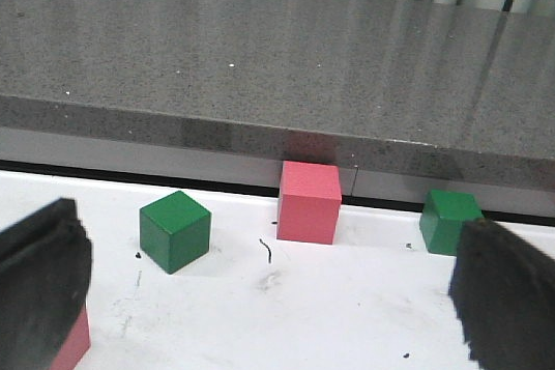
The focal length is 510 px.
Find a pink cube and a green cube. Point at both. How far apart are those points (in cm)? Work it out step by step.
Pink cube: at (311, 197), depth ≈ 49.9 cm
Green cube: at (175, 224), depth ≈ 45.8 cm
Gap in the image plane ≈ 12.6 cm
Depth gap = 49.9 - 45.8 = 4.1 cm
Straight-line distance = sqrt(gap in the image plane^2 + depth gap^2) = sqrt(12.6^2 + 4.1^2) = 13.3 cm
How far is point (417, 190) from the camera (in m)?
0.581
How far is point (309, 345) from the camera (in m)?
0.422
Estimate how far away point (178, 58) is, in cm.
67.1
